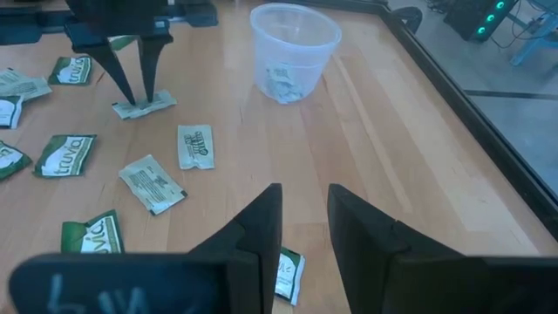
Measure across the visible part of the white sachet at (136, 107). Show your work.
Real size: about 6.0 cm
Opposite edges: (117, 113), (172, 97)
Size in pixels = sqrt((172 - 117)^2 + (113 - 97)^2) = 57 px
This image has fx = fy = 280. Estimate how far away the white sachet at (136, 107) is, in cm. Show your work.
Distance from the camera = focal length * real size / size in pixels = 280 * 6.0 / 57 = 29.5 cm
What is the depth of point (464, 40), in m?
2.814
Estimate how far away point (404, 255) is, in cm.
5.9
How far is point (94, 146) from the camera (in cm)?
27.0
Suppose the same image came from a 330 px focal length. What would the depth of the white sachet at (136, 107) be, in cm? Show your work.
Distance from the camera = focal length * real size / size in pixels = 330 * 6.0 / 57 = 34.7 cm
